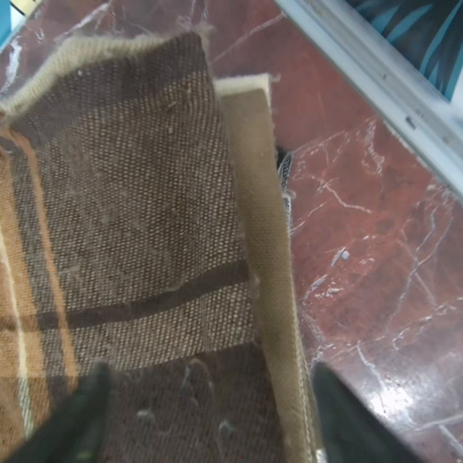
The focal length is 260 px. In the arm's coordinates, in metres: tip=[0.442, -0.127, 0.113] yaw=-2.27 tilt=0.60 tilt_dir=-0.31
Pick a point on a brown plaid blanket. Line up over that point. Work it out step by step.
Brown plaid blanket: pixel (54, 208)
Spot straight below the gripper: (243, 315)
Offset right in the picture: about -0.082 m
Offset up in the picture: about 0.062 m
Picture right, in the arm's axes = (cos(yaw), sin(yaw)) = (cos(-2.27), sin(-2.27)) = (-0.644, -0.765)
Picture up, in the arm's axes = (-sin(yaw), cos(yaw)) = (0.765, -0.644)
Move = offset right * picture right + offset up * picture up = -0.082 * (-0.644, -0.765) + 0.062 * (0.765, -0.644) = (0.100, 0.023) m
New position = tip + move = (0.442, -0.127) + (0.100, 0.023) = (0.542, -0.104) m
Length of the move = sqrt(0.100^2 + 0.023^2) = 0.103 m
Lined up before moving (within 0.02 m)? 0.103 >= 0.02, so no
